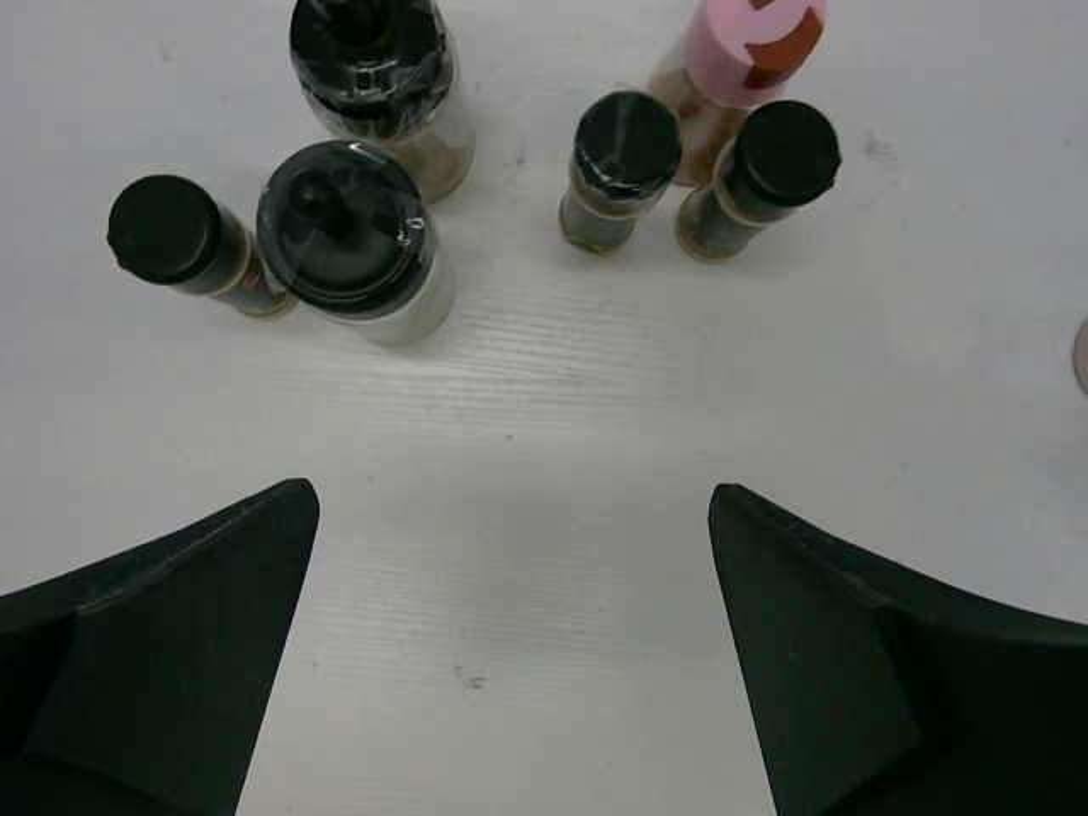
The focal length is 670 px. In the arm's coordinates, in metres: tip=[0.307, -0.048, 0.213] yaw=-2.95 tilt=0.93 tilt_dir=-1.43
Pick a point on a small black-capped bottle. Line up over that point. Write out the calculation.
Small black-capped bottle: pixel (172, 237)
Spot straight below the gripper: (502, 468)
Error right in the picture ≈ -0.122 m
Error up in the picture ≈ 0.087 m
Picture right, in the arm's axes = (cos(yaw), sin(yaw)) = (cos(-2.95), sin(-2.95)) = (-0.982, -0.190)
Picture up, in the arm's axes = (-sin(yaw), cos(yaw)) = (0.190, -0.982)
Move = error right × picture right + error up × picture up = -0.122 × (-0.982, -0.190) + 0.087 × (0.190, -0.982) = (0.136, -0.062) m
Goal = tip + move = (0.307, -0.048) + (0.136, -0.062) = (0.443, -0.110) m
Distance to move = √(0.136² + (-0.062)²) = 0.149 m
Lined up already (within 0.02 m)? 0.149 ≥ 0.02, so no
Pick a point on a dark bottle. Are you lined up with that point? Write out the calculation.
Dark bottle: pixel (376, 60)
Spot straight below the gripper: (502, 468)
Error right in the picture ≈ -0.048 m
Error up in the picture ≈ 0.148 m
Picture right, in the arm's axes = (cos(yaw), sin(yaw)) = (cos(-2.95), sin(-2.95)) = (-0.982, -0.190)
Picture up, in the arm's axes = (-sin(yaw), cos(yaw)) = (0.190, -0.982)
Move = error right × picture right + error up × picture up = -0.048 × (-0.982, -0.190) + 0.148 × (0.190, -0.982) = (0.075, -0.136) m
Goal = tip + move = (0.307, -0.048) + (0.075, -0.136) = (0.382, -0.184) m
Distance to move = √(0.075² + (-0.136)²) = 0.155 m
Lined up (within 0.02 m)? 0.155 ≥ 0.02, so no
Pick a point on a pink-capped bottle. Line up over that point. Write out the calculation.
Pink-capped bottle: pixel (738, 55)
Spot straight below the gripper: (502, 468)
Error right in the picture ≈ 0.086 m
Error up in the picture ≈ 0.158 m
Picture right, in the arm's axes = (cos(yaw), sin(yaw)) = (cos(-2.95), sin(-2.95)) = (-0.982, -0.190)
Picture up, in the arm's axes = (-sin(yaw), cos(yaw)) = (0.190, -0.982)
Move = error right × picture right + error up × picture up = 0.086 × (-0.982, -0.190) + 0.158 × (0.190, -0.982) = (-0.054, -0.171) m
Goal = tip + move = (0.307, -0.048) + (-0.054, -0.171) = (0.253, -0.219) m
Distance to move = √((-0.054)² + (-0.171)²) = 0.179 m
Lined up already (within 0.02 m)? 0.179 ≥ 0.02, so no
